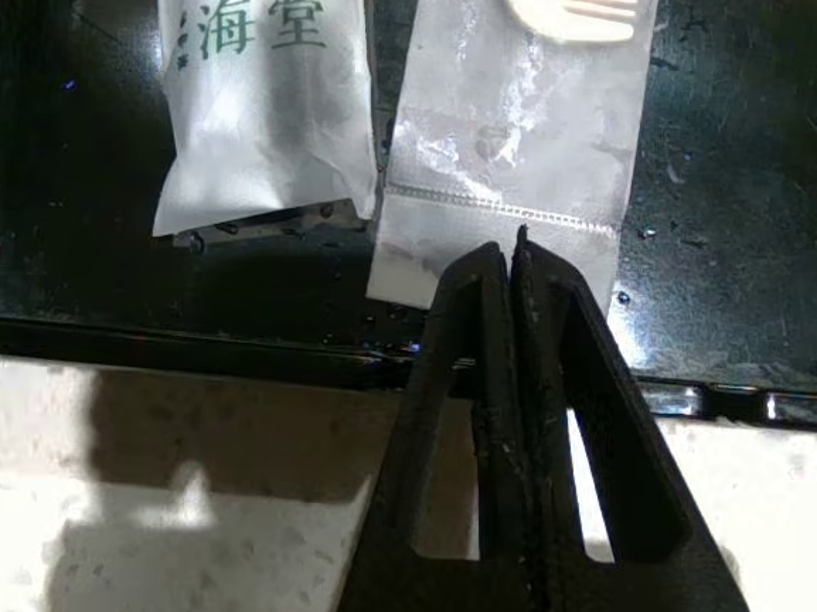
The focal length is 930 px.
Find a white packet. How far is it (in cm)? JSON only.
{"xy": [264, 26], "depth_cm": 13.8}
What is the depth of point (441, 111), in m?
0.153
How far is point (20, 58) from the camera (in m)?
0.158
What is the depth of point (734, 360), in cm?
15.9
